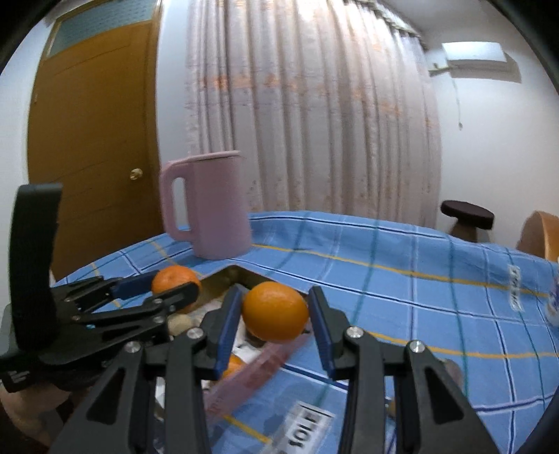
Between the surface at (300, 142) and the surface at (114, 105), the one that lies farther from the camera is the surface at (300, 142).
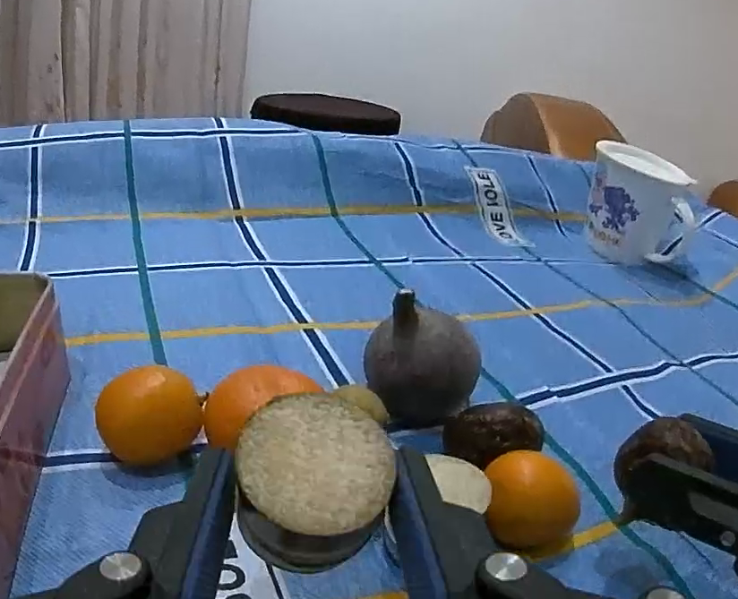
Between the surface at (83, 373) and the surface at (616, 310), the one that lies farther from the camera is the surface at (616, 310).
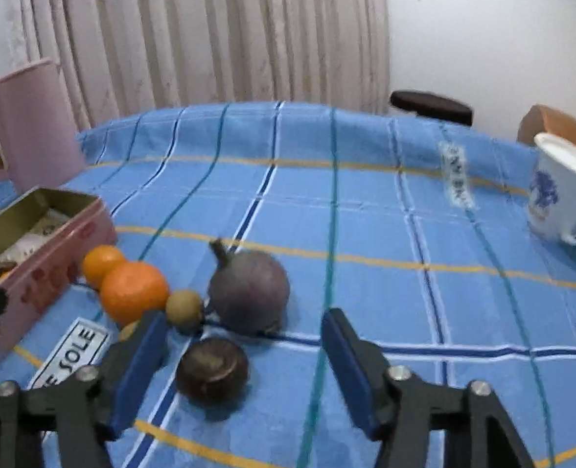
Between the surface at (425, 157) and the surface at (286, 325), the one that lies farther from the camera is the surface at (425, 157).
